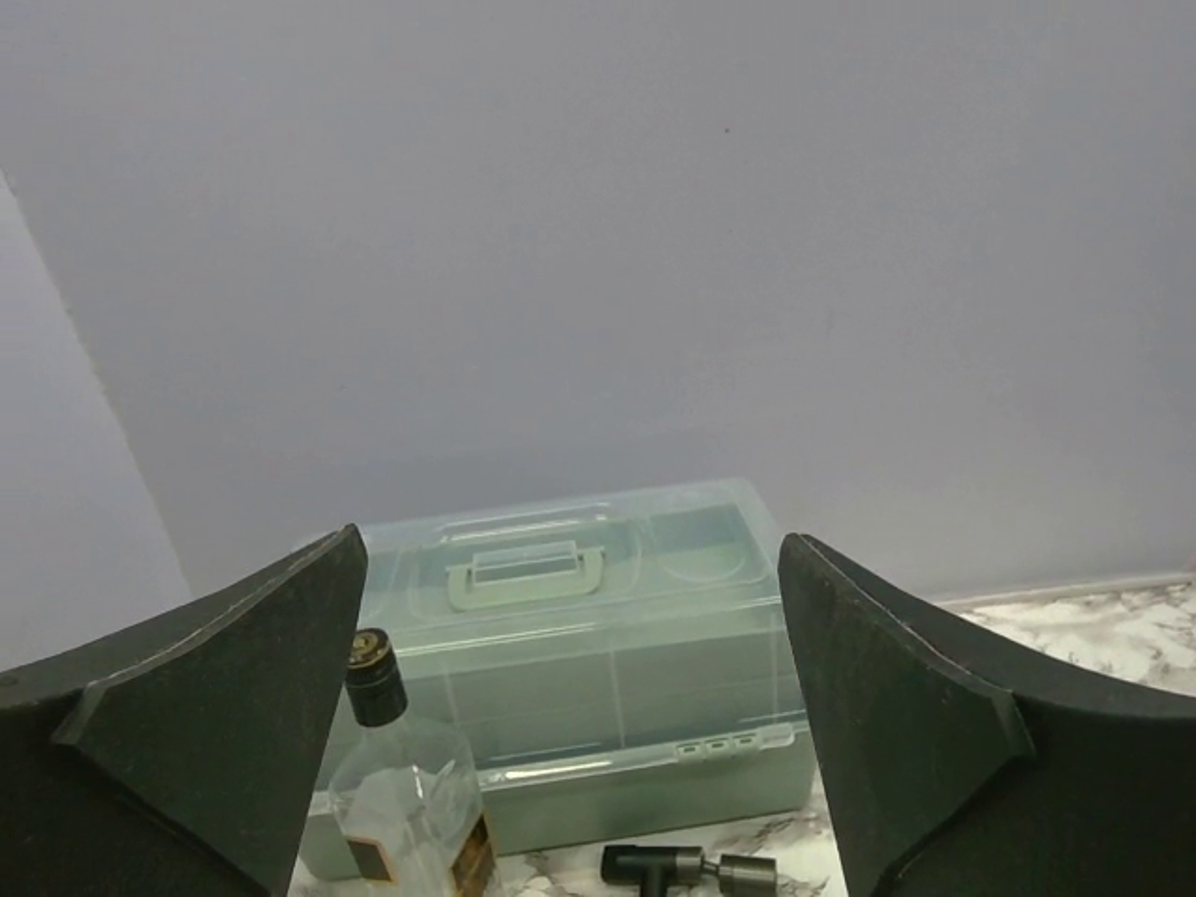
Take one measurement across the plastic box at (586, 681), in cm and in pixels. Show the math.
Actual size ~ 26.6 cm
Endpoints: (562, 501), (607, 838)
Apparent size = sqrt((607 - 562)**2 + (838 - 501)**2) = 340 px
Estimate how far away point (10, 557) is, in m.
0.516
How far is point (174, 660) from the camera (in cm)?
8.3
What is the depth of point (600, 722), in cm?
50.6
